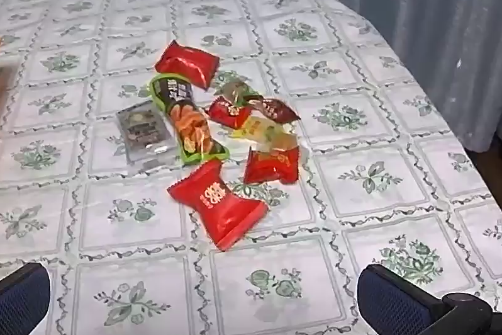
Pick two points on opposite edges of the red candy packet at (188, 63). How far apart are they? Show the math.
Physical size ≈ 6.2 cm
Edges: (162, 54), (214, 73)
Size in the image = √((214 − 162)² + (73 − 54)²) = 55 px
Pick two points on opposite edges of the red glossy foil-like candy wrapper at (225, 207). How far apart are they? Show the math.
Physical size ≈ 6.4 cm
Edges: (193, 172), (246, 230)
Size in the image = √((246 − 193)² + (230 − 172)²) = 79 px
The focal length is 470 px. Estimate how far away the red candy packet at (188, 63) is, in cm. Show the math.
Distance = focal length × physical size / size in the image = 470 × 6.2 / 55 = 53.0 cm
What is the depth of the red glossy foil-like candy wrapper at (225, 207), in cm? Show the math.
Distance = focal length × physical size / size in the image = 470 × 6.4 / 79 = 38.1 cm
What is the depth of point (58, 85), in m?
0.543
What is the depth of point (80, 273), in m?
0.344
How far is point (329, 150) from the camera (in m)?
0.423
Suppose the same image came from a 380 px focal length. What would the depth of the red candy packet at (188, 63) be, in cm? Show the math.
Distance = focal length × physical size / size in the image = 380 × 6.2 / 55 = 42.8 cm
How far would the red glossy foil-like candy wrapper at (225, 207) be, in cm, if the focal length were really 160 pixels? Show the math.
Distance = focal length × physical size / size in the image = 160 × 6.4 / 79 = 13.0 cm
